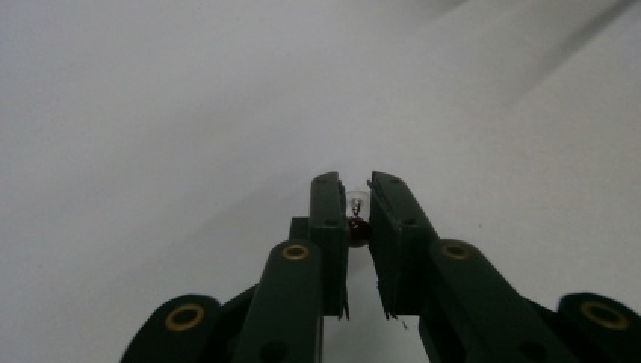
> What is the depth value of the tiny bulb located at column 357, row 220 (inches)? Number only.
4
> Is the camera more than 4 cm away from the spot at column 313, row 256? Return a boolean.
True
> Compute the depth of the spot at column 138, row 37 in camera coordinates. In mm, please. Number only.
172
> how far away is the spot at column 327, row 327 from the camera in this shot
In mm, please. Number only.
112
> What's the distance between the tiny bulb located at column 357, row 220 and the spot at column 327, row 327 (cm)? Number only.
4
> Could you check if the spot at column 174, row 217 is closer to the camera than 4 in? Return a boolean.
False
